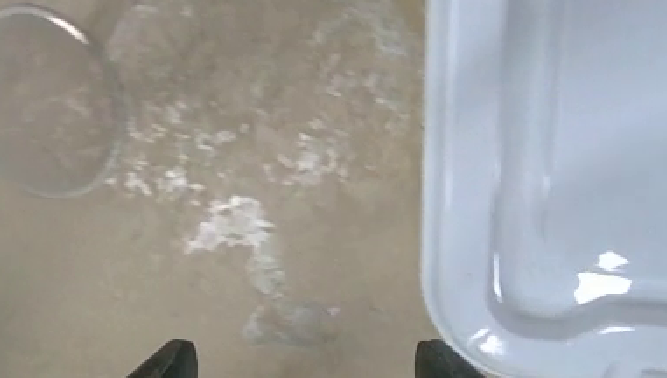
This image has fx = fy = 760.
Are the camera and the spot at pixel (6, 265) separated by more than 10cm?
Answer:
Yes
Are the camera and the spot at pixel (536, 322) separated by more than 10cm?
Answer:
Yes
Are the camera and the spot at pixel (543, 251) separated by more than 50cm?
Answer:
No
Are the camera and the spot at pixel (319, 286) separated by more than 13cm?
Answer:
Yes
